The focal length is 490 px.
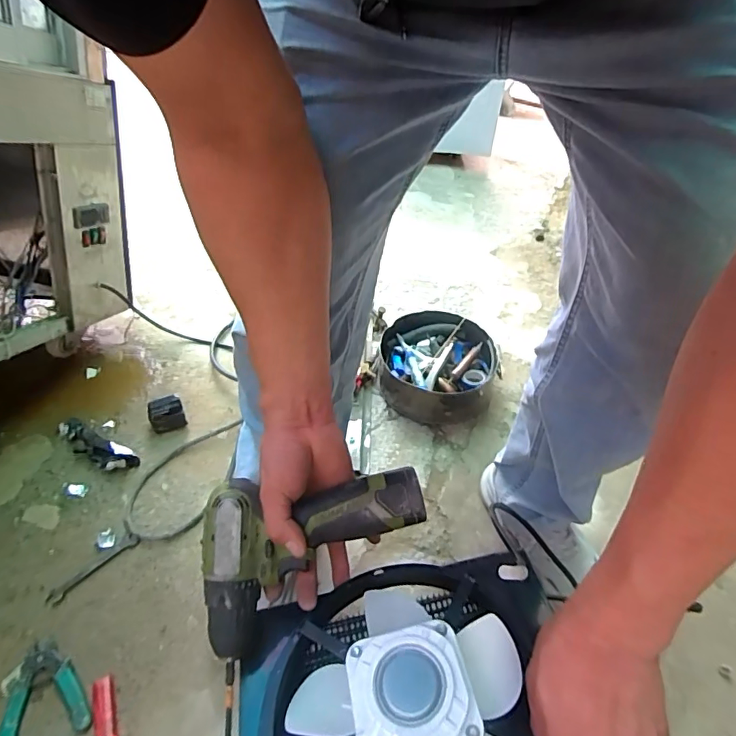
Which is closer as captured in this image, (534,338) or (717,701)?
(717,701)

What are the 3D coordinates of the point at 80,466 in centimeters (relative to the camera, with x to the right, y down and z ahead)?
(-48.2, 16.5, 83.4)

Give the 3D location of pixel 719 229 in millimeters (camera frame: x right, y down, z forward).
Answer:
(264, -105, 356)

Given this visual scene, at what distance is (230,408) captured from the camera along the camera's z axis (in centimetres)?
95.9

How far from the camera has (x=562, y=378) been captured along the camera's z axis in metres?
0.52

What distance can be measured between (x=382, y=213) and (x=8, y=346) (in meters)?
0.70

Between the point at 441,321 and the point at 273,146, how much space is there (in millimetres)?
724

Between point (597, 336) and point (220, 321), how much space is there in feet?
2.83

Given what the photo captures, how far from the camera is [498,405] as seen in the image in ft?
3.16

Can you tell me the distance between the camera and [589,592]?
1.007ft

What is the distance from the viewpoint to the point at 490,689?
0.39 metres

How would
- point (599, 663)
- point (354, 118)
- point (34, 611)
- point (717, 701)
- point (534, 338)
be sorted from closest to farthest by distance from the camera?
point (599, 663), point (354, 118), point (717, 701), point (34, 611), point (534, 338)

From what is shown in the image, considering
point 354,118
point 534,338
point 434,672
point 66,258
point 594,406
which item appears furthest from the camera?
point 534,338

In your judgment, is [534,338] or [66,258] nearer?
[66,258]

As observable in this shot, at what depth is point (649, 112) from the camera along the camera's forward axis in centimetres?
36.2

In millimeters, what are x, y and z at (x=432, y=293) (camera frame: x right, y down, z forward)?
(166, -191, 1239)

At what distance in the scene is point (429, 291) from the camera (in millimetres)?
1250

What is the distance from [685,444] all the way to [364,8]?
0.38m

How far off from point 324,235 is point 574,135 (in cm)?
23.6

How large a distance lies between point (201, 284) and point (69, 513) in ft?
1.94

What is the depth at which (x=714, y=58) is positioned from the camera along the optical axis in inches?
13.03

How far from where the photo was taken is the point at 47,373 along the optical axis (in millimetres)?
968

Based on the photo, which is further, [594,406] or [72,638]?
[72,638]
